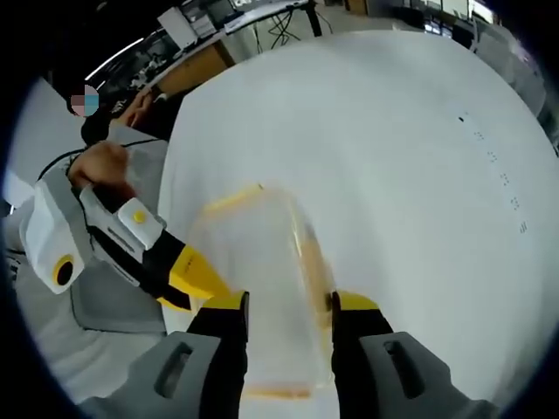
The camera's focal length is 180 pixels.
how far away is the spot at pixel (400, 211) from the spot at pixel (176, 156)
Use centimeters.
Approx. 41.8 centimeters
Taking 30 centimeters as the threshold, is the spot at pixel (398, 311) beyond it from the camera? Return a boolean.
False
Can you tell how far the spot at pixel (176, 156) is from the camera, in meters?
Approx. 0.341 meters
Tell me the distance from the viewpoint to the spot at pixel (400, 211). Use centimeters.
Approx. 17.6 centimeters
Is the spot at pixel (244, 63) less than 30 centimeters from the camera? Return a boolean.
False
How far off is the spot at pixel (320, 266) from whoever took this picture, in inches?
Approx. 7.3 inches
